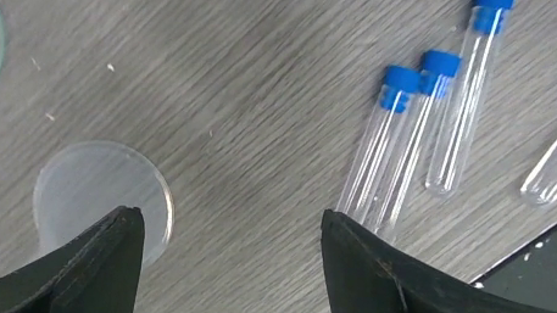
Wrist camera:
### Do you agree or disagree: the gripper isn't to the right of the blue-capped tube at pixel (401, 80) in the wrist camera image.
agree

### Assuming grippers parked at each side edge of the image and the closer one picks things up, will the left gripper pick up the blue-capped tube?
no

